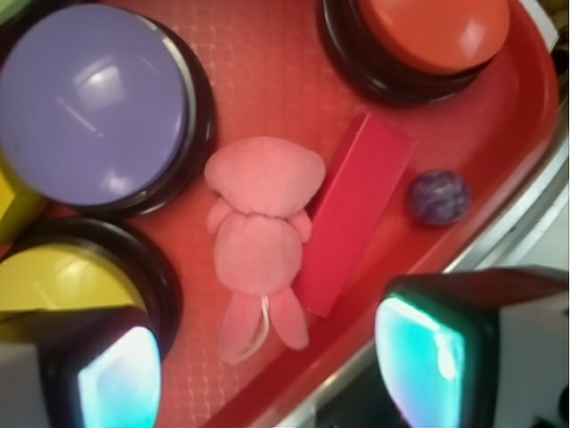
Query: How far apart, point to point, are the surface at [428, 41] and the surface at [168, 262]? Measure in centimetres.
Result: 14.3 centimetres
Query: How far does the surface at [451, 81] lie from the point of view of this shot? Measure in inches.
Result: 4.7 inches
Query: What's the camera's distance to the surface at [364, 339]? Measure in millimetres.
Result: 141 millimetres
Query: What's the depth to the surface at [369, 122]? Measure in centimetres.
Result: 12.5 centimetres
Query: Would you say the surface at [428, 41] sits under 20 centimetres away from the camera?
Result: yep
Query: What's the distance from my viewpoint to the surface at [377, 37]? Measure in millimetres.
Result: 108 millimetres
